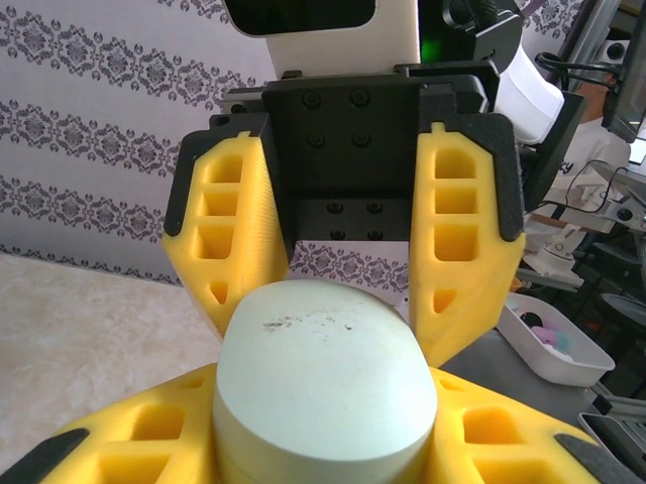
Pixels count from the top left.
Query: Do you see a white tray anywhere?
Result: yes
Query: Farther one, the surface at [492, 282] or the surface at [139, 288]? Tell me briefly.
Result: The surface at [139, 288] is deeper.
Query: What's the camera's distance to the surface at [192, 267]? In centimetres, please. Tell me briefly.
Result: I'd say 10.6 centimetres.
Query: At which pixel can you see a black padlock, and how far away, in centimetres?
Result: This photo doesn't show any black padlock.
